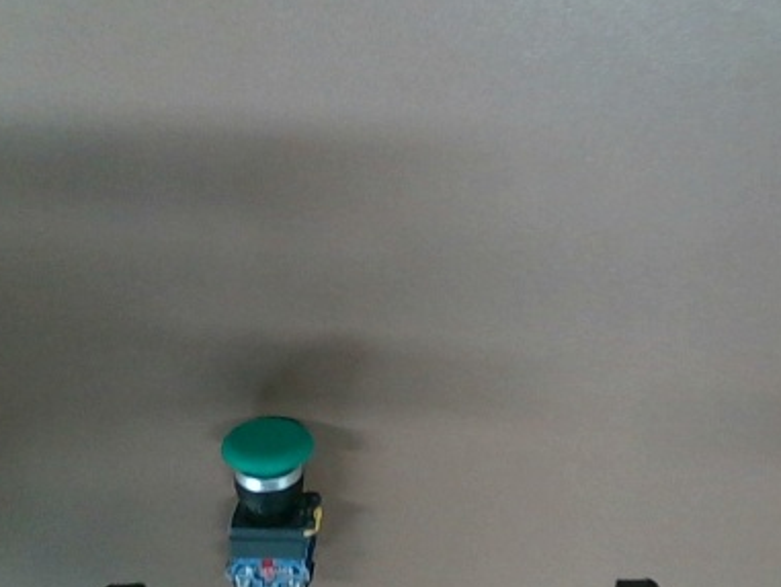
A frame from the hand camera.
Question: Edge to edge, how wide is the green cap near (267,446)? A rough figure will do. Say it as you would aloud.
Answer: Four centimetres.

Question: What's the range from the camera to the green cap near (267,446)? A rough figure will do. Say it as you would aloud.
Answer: Thirty-three centimetres.

